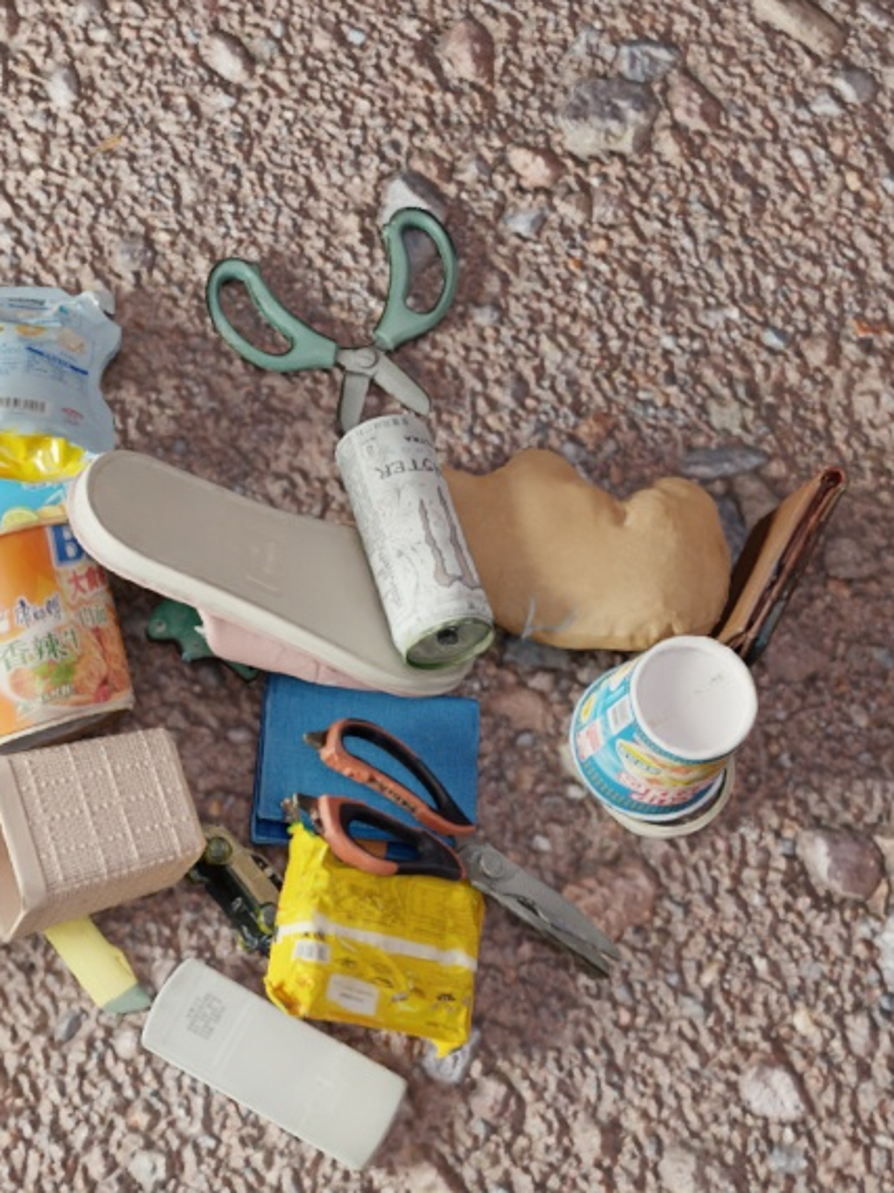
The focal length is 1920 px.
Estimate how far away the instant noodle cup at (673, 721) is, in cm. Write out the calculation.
Edge pixels: (664, 639), (664, 831)
Actual size across the view ≈ 11.0 cm
Size in pixels = 831 − 639 = 192 px
Depth = focal length × actual size / size in pixels = 1920 × 11.0 / 192 = 110.0 cm
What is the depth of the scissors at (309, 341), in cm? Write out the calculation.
Edge pixels: (206, 291), (457, 291)
Actual size across the view ≈ 16.2 cm
Size in pixels = 457 − 206 = 251 px
Depth = focal length × actual size / size in pixels = 1920 × 16.2 / 251 = 123.9 cm
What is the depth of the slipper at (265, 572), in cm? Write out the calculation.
Edge pixels: (66, 501), (465, 672)
Actual size across the view ≈ 25.2 cm
Size in pixels = √((465 − 66)² + (672 − 501)²) = 434 px
Depth = focal length × actual size / size in pixels = 1920 × 25.2 / 434 = 111.5 cm
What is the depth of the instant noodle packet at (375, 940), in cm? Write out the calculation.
Edge pixels: (275, 918), (476, 970)
Actual size across the view ≈ 11.7 cm
Size in pixels = √((476 − 275)² + (970 − 918)²) = 208 px
Depth = focal length × actual size / size in pixels = 1920 × 11.7 / 208 = 108.0 cm
